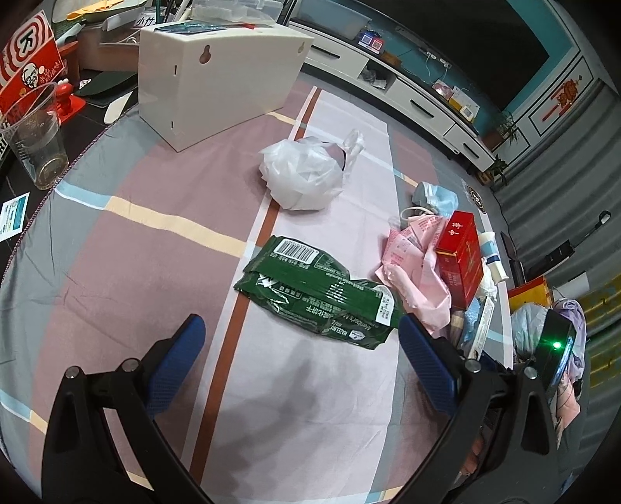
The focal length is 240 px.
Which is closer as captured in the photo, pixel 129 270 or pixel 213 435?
pixel 213 435

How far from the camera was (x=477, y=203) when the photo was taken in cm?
44.5

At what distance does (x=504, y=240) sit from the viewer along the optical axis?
1.548m

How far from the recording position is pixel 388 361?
187 mm

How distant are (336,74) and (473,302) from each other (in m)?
1.726

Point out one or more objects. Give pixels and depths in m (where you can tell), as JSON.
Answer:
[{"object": "knotted white plastic bag", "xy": [302, 175], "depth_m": 0.180}, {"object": "striped cloth", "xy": [136, 232], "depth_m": 0.154}, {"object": "flattened green wrapper", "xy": [311, 290], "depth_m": 0.158}, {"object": "clear plastic cup", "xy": [39, 135]}, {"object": "white cabinet-like box", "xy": [217, 77], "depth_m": 0.162}]

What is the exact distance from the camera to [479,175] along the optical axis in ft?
6.016

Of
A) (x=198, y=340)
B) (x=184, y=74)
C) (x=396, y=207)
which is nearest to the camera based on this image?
(x=198, y=340)

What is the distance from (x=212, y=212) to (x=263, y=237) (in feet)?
0.159

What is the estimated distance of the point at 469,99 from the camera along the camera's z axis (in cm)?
136.8

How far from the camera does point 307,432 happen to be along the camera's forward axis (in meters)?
0.137

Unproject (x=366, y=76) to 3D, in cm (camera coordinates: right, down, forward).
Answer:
(47.2, -125.2, 134.1)

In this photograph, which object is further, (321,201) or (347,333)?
(321,201)

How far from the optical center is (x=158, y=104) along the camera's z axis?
6.55 inches

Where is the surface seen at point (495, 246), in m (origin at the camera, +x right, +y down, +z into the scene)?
(0.306, -0.004, 0.284)

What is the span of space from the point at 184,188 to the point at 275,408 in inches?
7.56

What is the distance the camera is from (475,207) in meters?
0.429

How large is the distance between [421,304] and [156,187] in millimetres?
248
